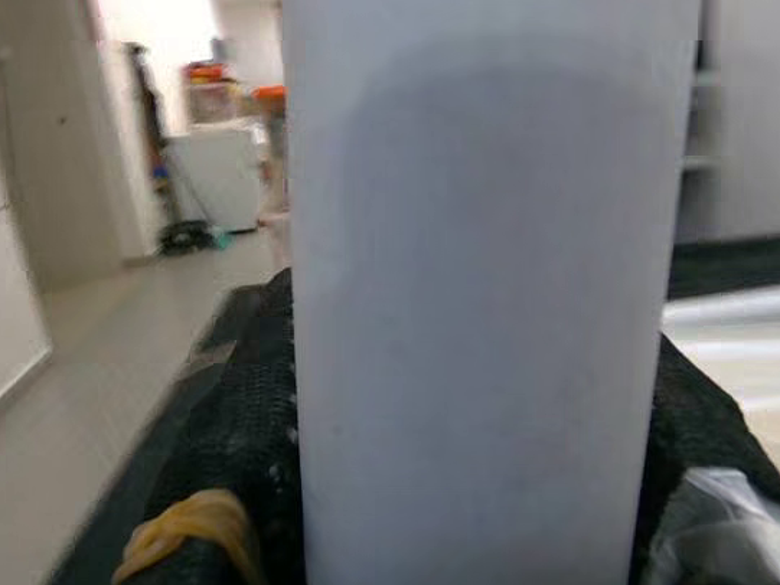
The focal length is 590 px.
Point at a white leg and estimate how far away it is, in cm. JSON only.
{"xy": [490, 264], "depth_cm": 5.4}
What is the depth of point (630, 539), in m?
0.061
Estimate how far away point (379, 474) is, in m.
0.054
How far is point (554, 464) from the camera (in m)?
0.054
